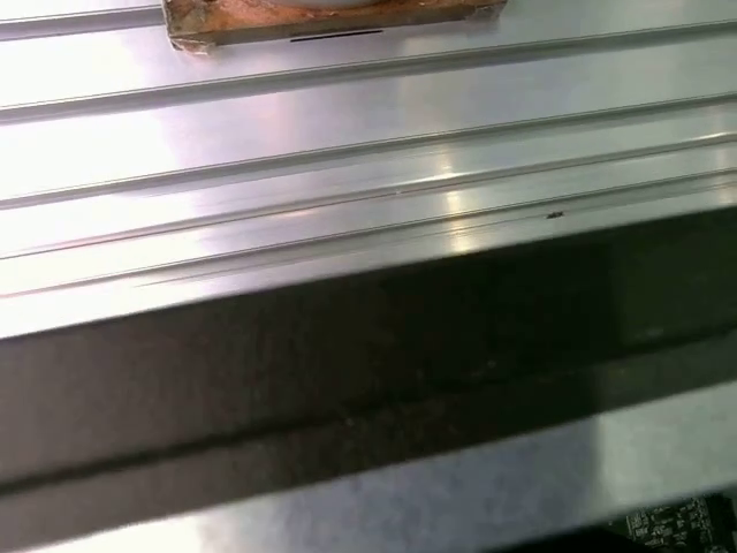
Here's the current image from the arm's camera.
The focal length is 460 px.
| depth reading for the spot at (306,265) | 20.9 cm |
| depth at the spot at (494,133) | 22.0 cm |
| camera depth of the spot at (61,213) | 19.5 cm |
